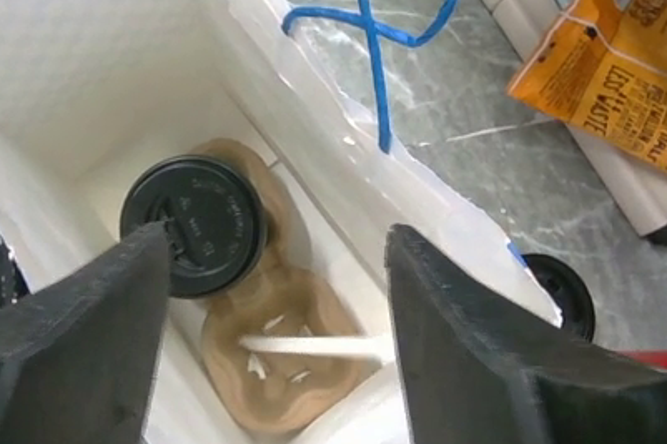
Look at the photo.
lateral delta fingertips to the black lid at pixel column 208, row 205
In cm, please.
left 5.1 centimetres

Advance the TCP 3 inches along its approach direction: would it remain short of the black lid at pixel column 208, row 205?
yes

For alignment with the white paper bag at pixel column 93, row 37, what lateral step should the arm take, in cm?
left 11.3 centimetres

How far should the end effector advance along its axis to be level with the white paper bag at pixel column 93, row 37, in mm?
roughly 208 millimetres

